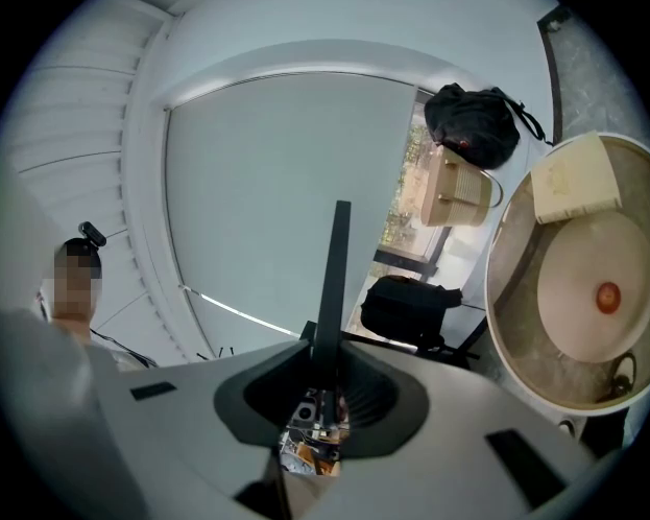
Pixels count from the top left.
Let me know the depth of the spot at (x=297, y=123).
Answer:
I'd estimate 24.5 inches.
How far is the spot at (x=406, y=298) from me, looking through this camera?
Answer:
Approximately 23.1 inches.
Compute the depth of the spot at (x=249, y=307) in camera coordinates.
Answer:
Close to 46.6 inches.
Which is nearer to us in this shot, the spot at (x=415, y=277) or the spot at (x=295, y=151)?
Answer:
The closer one is the spot at (x=295, y=151).
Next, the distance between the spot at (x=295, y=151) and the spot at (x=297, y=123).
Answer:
Estimated: 5.7 inches.
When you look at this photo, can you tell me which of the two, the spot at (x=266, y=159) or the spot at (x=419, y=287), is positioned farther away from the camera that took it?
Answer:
I'd go with the spot at (x=266, y=159).
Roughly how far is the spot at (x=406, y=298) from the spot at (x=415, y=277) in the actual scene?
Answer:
About 14.2 inches.
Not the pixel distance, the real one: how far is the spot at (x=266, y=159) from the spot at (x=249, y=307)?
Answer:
Looks like 42.2 inches.
